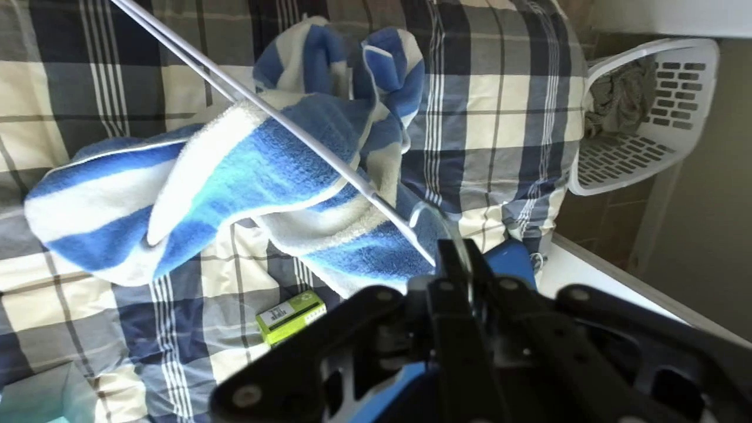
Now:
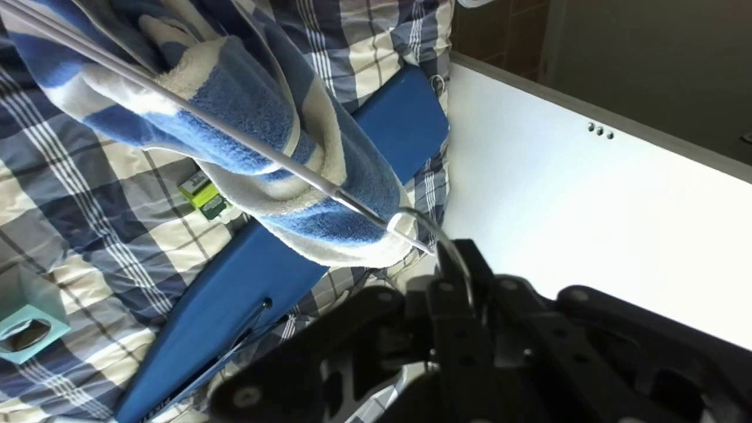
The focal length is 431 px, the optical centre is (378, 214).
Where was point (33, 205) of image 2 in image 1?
[113, 305]
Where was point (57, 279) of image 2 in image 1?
[100, 387]
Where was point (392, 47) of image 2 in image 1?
[501, 220]
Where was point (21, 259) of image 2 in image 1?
[76, 358]
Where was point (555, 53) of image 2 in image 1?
[650, 251]
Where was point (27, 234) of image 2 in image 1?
[95, 333]
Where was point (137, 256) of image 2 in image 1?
[187, 379]
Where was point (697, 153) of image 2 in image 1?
out of view
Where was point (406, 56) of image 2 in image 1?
[512, 230]
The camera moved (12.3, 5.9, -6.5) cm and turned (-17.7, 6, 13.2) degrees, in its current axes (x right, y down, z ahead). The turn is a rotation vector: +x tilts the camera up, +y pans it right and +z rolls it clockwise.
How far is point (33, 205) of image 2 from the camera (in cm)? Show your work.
Match in image 1: (113, 305)
Lens distortion: small
With the camera's turn undone = (113, 305) rotated by (17.7, -6, -13.2) degrees = (73, 238)
Shift in x = 73 - 33 = 40 px
Pixels from centre = 73 - 378 = -305 px
Depth = (focal length · move right - pixels from centre · move ahead) / shift = (431 · 12.3 - (-305) · (-6.5)) / 40 = (5301.3 - 1982.5) / 40 = 3318.8 / 40 = 83.0 cm
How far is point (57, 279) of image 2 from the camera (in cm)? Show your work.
Match in image 1: (100, 387)
Lens distortion: small
With the camera's turn undone = (100, 387) rotated by (17.7, -6, -13.2) degrees = (94, 314)
Shift in x = 94 - 57 = 37 px
Pixels from centre = 94 - 378 = -284 px
Depth = (focal length · move right - pixels from centre · move ahead) / shift = (431 · 12.3 - (-284) · (-6.5)) / 37 = (5301.3 - 1846) / 37 = 3455.3 / 37 = 93.4 cm
